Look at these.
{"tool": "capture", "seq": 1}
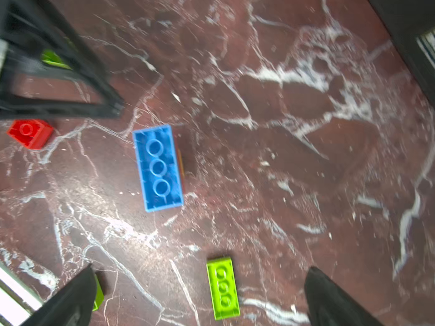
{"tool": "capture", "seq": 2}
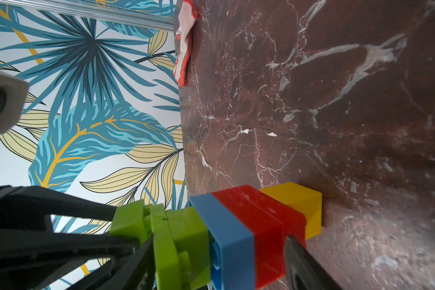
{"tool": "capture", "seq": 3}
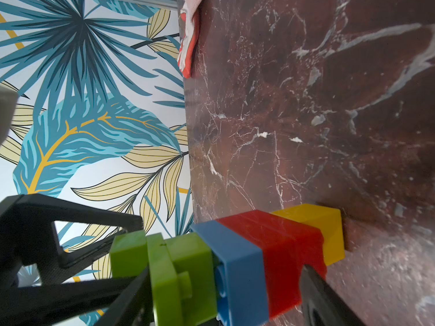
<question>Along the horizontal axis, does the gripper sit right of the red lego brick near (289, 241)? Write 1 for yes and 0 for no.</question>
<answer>0</answer>
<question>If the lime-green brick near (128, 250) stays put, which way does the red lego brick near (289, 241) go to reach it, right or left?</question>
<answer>left</answer>
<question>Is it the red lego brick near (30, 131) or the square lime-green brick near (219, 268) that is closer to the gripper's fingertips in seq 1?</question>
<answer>the square lime-green brick</answer>
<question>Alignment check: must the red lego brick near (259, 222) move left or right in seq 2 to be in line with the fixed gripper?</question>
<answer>left</answer>
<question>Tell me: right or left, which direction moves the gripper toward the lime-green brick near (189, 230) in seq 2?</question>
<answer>left</answer>
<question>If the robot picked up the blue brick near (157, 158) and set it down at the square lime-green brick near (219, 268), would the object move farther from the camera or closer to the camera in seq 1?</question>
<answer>farther</answer>
